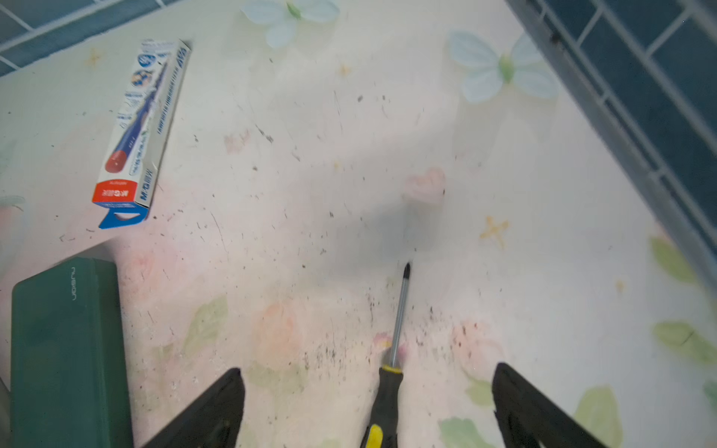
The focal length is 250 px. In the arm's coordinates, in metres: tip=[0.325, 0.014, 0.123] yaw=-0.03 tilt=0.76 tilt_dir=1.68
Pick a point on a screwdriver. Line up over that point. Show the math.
Screwdriver: at (390, 387)
Going straight down, the gripper lands at: (384, 342)
Error right in the picture ≈ 0.003 m
Error up in the picture ≈ -0.028 m
Picture right, in the arm's axes = (cos(yaw), sin(yaw)) = (cos(-0.03), sin(-0.03)) = (1.000, -0.030)
Picture up, in the arm's axes = (-sin(yaw), cos(yaw)) = (0.030, 1.000)
Move = error right × picture right + error up × picture up = 0.003 × (1.000, -0.030) + (-0.028) × (0.030, 1.000) = (0.002, -0.028) m
Goal = tip + move = (0.325, 0.014) + (0.002, -0.028) = (0.327, -0.014) m
Length of the move = √(0.002² + (-0.028)²) = 0.028 m
Lined up before the move (within 0.02 m)? 0.028 ≥ 0.02, so no
